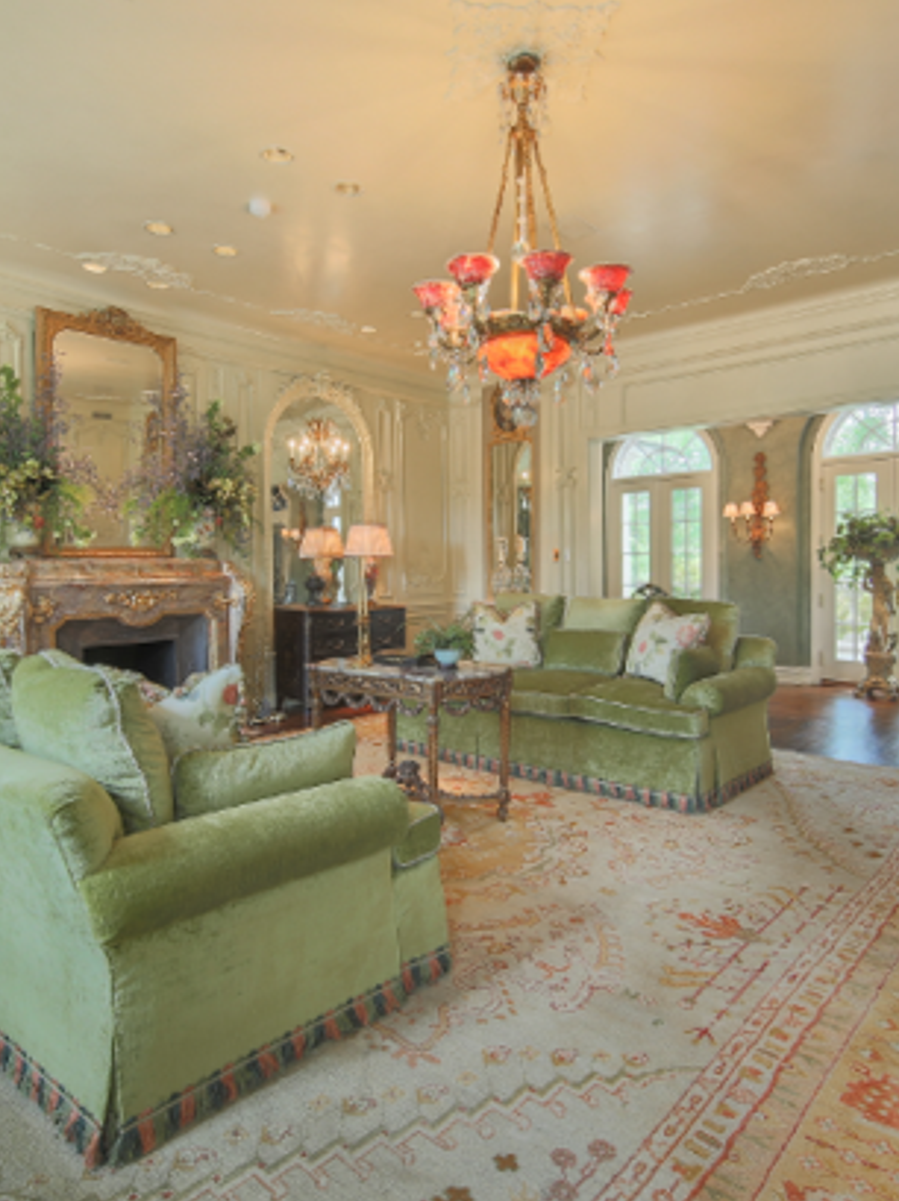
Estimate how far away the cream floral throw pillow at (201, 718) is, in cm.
204.1
